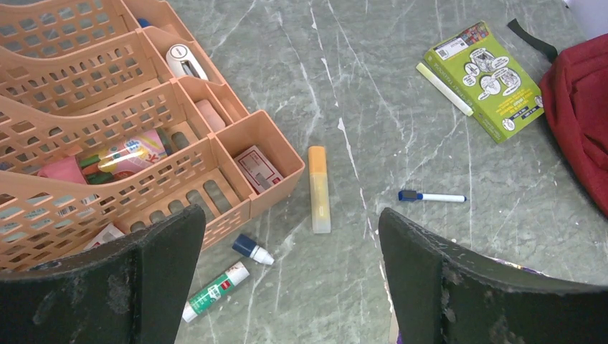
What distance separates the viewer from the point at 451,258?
0.272 ft

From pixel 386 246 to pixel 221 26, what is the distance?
477 mm

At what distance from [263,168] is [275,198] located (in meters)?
0.046

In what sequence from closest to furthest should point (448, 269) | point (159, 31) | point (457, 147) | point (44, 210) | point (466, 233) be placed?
point (448, 269) < point (44, 210) < point (159, 31) < point (466, 233) < point (457, 147)

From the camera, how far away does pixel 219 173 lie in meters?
0.398

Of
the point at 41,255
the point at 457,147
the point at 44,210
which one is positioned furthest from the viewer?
the point at 457,147

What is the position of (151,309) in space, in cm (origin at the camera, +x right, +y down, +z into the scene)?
(-4.8, 4.3, 9.6)

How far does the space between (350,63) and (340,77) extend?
0.116 ft

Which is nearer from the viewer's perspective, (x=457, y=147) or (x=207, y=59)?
(x=207, y=59)

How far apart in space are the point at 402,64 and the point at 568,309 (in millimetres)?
544

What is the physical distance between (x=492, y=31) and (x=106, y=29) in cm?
67.2

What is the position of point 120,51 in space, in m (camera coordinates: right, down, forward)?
(-0.216, -0.145, 0.363)

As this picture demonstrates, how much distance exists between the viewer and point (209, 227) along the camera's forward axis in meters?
0.300

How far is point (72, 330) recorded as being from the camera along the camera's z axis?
6.4 centimetres

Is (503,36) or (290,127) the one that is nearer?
(290,127)

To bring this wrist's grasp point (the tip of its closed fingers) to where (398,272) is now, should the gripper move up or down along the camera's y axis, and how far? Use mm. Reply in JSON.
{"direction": "down", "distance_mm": 20}

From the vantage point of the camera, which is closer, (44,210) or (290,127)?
(44,210)

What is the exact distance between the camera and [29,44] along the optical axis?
0.369 m

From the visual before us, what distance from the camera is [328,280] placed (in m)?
0.380

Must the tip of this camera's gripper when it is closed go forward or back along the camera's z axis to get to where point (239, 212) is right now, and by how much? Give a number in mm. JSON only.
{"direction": "forward", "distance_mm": 179}

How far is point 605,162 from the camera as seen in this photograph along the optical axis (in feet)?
1.624

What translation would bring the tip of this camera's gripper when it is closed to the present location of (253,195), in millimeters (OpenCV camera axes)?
(-44, 4, 162)

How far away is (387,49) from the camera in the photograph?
21.19 inches

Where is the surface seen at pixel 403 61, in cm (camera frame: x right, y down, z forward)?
(17.4, -19.5, 53.5)

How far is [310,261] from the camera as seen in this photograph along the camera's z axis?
38.4cm

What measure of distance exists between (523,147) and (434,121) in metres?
0.165

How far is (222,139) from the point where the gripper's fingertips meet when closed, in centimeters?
22.0
